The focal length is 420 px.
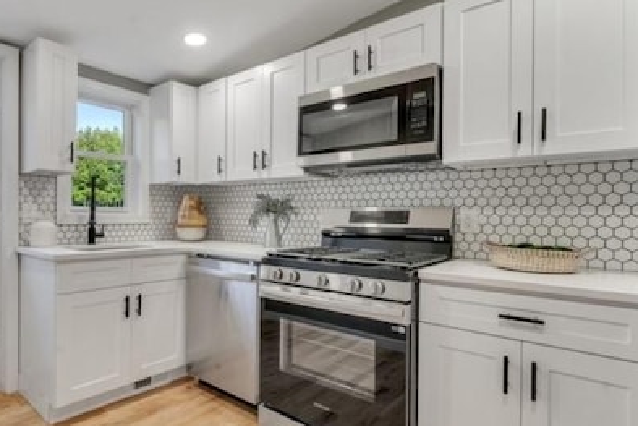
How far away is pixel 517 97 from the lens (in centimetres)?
197

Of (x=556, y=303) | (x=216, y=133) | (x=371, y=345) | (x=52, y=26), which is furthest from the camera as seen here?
(x=216, y=133)

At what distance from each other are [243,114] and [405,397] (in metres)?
2.02

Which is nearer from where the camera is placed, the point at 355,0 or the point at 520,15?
the point at 520,15

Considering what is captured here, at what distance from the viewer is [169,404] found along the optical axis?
2.45 metres

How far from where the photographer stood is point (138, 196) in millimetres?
3271

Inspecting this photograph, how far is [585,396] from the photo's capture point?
1.56m

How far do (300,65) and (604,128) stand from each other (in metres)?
1.55

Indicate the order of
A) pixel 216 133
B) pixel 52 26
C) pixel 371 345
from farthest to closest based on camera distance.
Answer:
pixel 216 133, pixel 52 26, pixel 371 345

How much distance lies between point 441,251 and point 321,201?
34.1 inches

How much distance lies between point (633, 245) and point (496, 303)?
73cm

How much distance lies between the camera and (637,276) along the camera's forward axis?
1920 mm

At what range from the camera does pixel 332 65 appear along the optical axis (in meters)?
2.48

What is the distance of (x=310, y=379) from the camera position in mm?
2071

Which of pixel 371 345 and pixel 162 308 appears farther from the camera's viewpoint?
pixel 162 308

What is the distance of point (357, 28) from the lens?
2786 millimetres

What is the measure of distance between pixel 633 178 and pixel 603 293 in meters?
0.74

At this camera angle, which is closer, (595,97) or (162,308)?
(595,97)

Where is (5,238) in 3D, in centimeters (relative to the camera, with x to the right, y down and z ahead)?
(-201, 17, 240)

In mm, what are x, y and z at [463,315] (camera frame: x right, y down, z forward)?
(541, 399, 1760)

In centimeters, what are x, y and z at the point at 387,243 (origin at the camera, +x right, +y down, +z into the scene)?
(37, 18, 252)

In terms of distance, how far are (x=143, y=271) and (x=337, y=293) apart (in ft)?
4.26

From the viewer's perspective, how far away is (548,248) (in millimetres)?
1914
